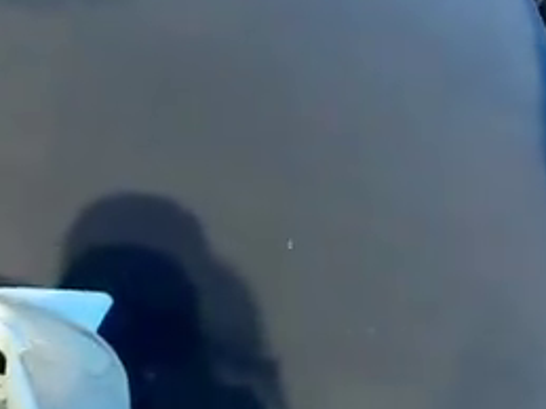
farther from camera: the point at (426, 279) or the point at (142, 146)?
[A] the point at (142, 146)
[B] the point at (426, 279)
[B] the point at (426, 279)
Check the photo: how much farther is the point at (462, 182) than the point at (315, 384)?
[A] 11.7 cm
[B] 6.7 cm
[B] 6.7 cm
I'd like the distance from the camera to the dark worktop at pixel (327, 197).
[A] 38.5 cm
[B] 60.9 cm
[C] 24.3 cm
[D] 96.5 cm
[C] 24.3 cm
